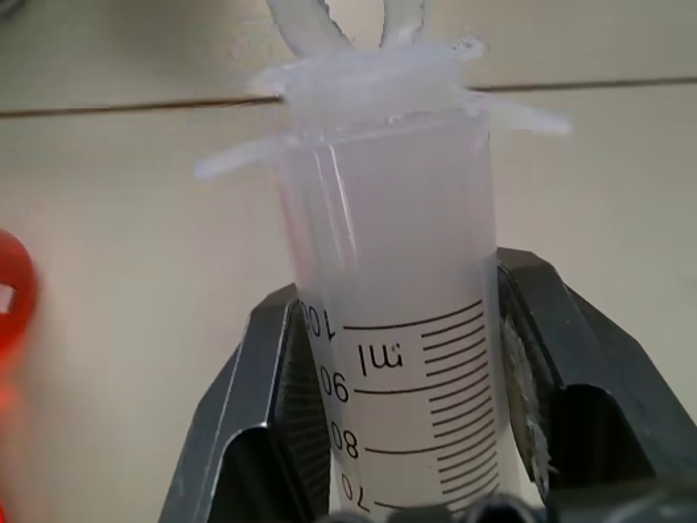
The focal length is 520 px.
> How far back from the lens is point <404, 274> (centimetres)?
7.2 centimetres, roughly.
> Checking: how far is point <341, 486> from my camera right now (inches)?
Roughly 3.2 inches.
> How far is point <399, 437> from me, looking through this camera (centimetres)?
About 7.7 centimetres from the camera.
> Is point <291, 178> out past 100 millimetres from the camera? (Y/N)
N
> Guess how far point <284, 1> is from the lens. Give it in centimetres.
Estimated at 7.5 centimetres.
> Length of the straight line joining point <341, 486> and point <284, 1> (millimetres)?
Looks like 74 millimetres.
